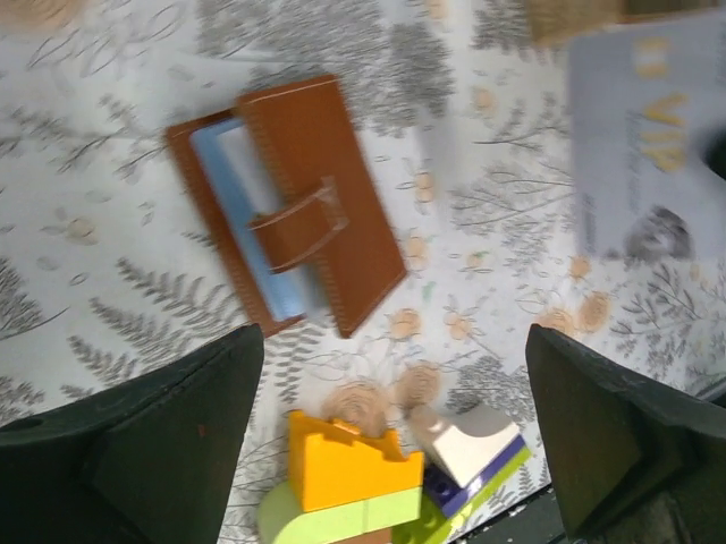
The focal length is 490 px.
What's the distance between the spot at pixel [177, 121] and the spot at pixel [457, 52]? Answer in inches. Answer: 6.0in
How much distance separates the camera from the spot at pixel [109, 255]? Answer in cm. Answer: 21.3cm
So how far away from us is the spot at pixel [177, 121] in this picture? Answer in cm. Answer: 21.7cm
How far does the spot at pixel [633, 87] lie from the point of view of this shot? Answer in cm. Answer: 15.7cm
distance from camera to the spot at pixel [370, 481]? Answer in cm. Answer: 24.3cm
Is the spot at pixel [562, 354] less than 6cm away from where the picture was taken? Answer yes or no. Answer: no
